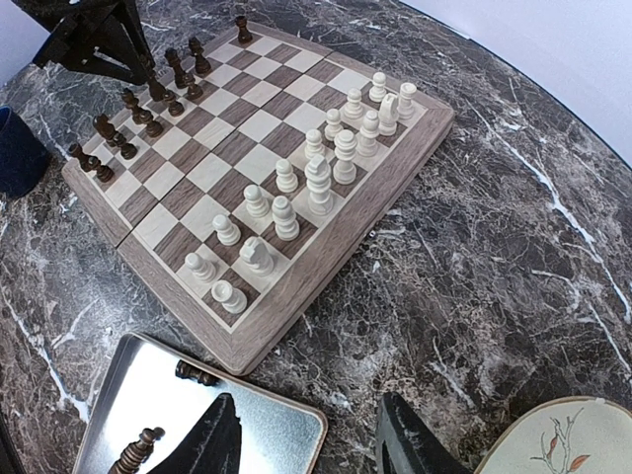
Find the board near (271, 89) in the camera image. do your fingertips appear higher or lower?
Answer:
Lower.
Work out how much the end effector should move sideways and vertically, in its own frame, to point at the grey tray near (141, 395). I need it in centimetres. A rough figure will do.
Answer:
left: 13 / down: 12
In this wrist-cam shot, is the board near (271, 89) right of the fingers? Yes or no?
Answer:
No.
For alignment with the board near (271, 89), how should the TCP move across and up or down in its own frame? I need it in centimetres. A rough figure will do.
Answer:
left: 4 / up: 9
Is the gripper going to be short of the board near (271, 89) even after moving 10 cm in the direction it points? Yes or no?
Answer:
Yes.
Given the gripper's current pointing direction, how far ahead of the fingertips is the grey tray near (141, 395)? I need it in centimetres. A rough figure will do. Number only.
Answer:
8
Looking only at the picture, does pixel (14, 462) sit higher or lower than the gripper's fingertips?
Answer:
Lower.
